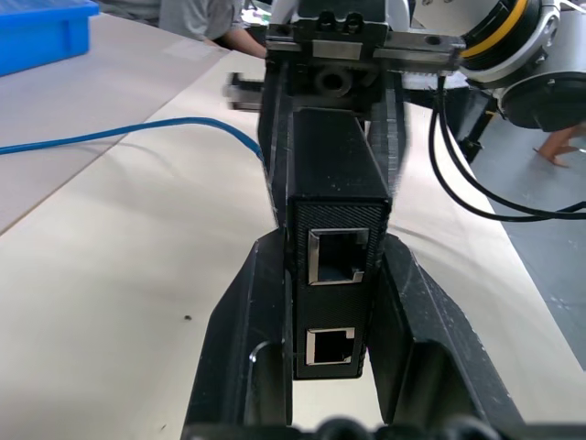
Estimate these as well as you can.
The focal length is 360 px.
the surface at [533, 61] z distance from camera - 232 mm
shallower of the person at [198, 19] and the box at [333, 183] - the box
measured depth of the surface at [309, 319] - 81 mm
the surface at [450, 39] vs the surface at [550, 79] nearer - the surface at [450, 39]
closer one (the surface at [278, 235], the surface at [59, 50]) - the surface at [278, 235]
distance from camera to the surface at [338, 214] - 70 mm
